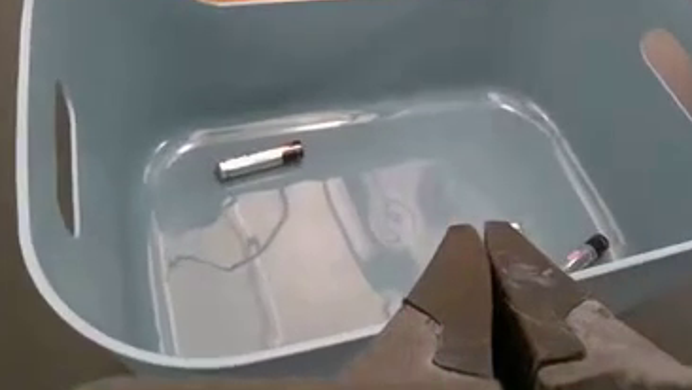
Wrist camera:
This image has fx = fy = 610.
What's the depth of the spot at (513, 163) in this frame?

35.2cm.

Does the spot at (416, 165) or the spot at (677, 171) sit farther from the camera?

The spot at (416, 165).

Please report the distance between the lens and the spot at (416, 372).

6.0cm.

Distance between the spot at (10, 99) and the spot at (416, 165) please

21.9cm.

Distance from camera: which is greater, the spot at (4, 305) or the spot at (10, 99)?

The spot at (10, 99).

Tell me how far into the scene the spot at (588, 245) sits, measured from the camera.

31.9cm.

